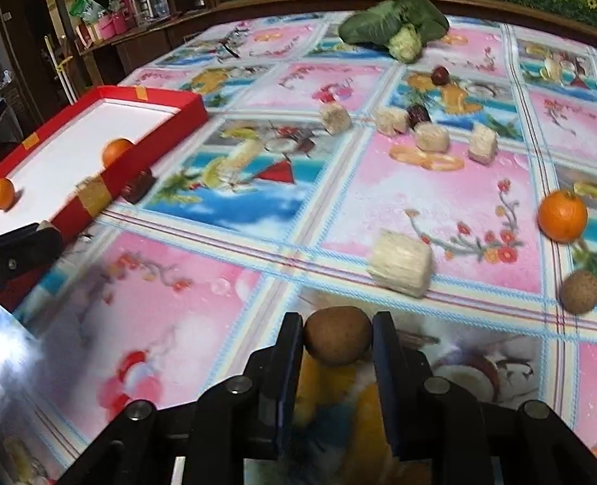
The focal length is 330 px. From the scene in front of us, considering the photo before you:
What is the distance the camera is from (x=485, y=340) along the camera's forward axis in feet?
0.407

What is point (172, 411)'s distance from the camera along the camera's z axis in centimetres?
7.2

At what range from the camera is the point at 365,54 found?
14.40 inches

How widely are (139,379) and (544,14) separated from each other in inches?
51.83

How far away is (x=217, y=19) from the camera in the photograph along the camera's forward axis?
119.4 centimetres

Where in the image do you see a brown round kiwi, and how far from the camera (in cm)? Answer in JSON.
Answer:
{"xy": [337, 335], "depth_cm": 10.5}

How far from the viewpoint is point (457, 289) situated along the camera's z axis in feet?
0.470

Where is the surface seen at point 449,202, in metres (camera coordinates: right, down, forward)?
(0.088, -0.024, 0.180)

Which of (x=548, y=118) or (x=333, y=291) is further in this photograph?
(x=548, y=118)

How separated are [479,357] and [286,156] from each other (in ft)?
0.592

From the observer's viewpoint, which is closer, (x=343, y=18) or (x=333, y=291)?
(x=333, y=291)

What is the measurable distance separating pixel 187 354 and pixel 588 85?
0.508 meters

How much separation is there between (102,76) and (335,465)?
2.273 metres

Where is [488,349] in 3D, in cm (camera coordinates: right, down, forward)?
(8.1, 4.7, 12.1)

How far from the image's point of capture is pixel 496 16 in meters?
0.767

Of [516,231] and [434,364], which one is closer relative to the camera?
[434,364]

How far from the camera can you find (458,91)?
0.273 m

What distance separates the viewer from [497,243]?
0.155m
